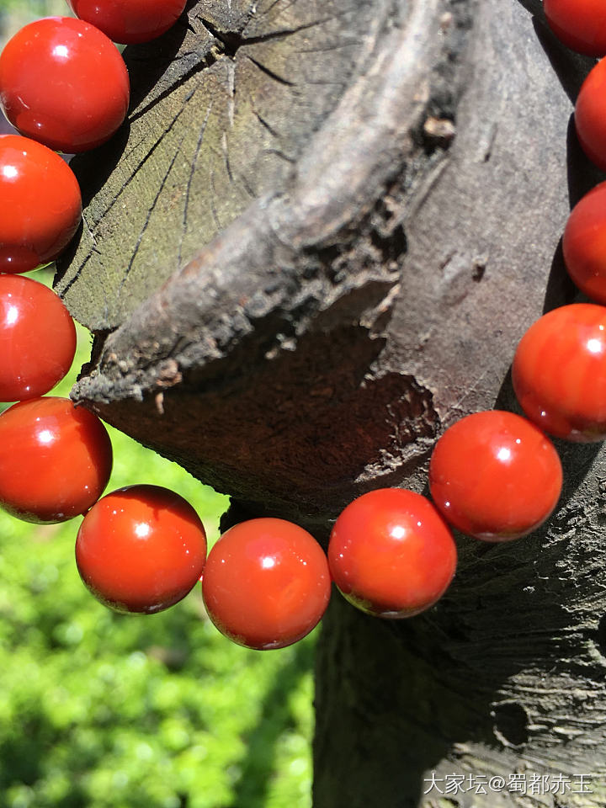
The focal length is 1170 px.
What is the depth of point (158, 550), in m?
0.13
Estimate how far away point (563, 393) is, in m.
0.12
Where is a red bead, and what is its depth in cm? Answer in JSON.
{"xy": [392, 554], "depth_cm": 12.5}
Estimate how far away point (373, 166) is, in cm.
11.0
